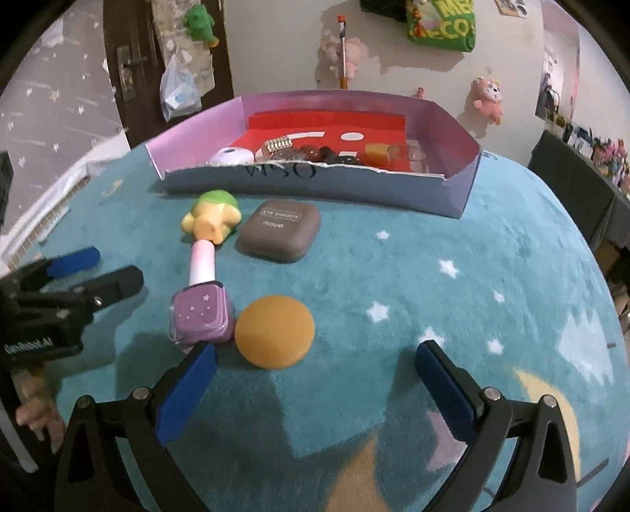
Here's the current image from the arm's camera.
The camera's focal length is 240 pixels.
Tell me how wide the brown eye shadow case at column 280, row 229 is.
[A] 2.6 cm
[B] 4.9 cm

[B]

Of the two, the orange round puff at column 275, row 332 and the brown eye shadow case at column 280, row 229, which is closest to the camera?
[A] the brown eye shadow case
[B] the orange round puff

[B]

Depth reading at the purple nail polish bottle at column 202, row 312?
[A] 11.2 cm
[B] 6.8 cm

[A]

